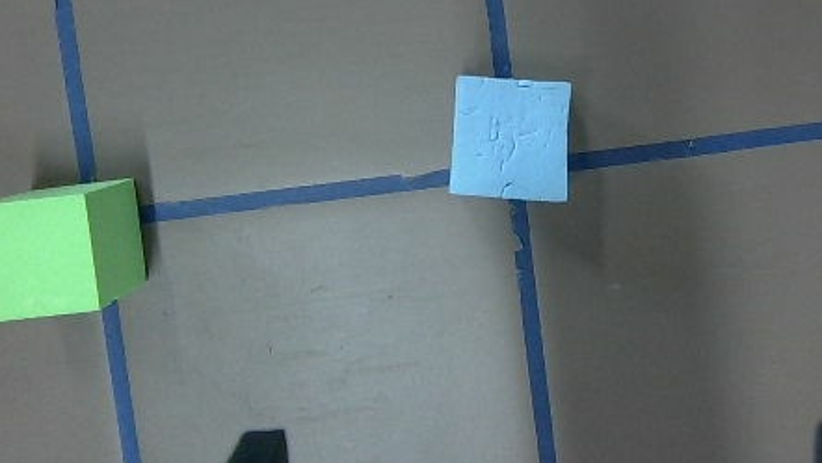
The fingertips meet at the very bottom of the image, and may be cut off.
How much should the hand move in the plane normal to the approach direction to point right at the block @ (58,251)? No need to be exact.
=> Left: 23 cm; down: 3 cm
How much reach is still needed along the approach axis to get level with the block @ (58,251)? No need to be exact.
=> Around 27 cm
